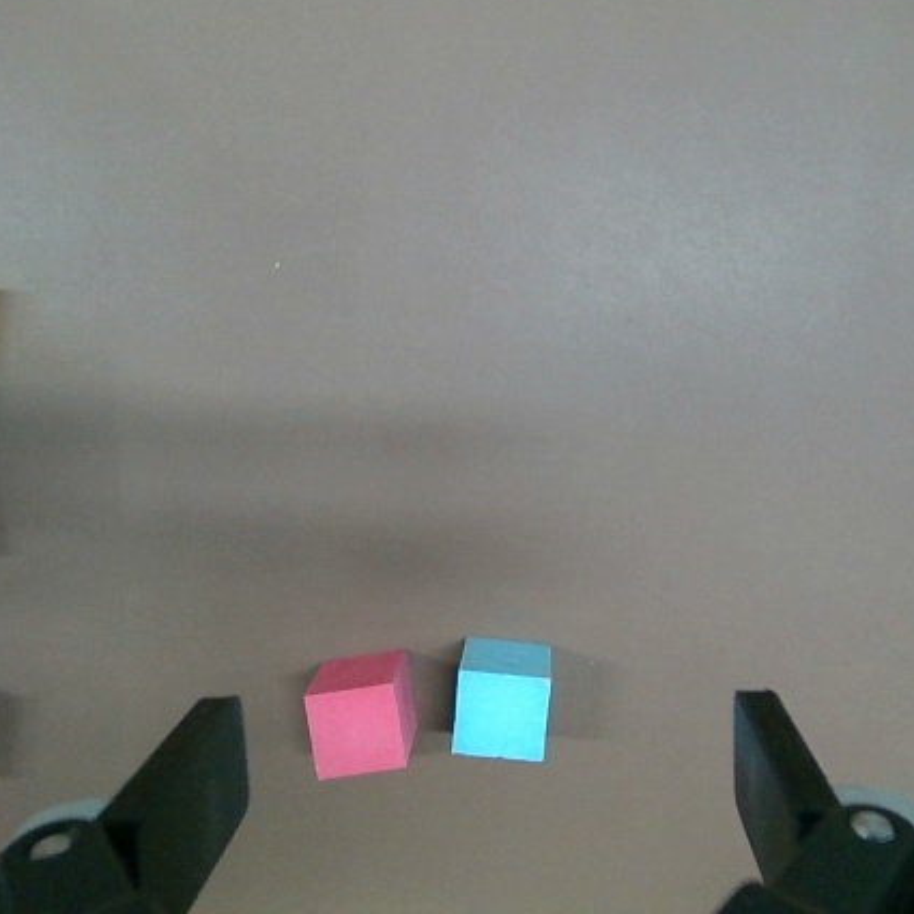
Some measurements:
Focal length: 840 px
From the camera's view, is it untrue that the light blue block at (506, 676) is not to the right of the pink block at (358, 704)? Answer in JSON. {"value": "yes"}
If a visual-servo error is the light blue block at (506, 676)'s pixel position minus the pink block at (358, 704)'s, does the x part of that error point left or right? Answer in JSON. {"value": "right"}
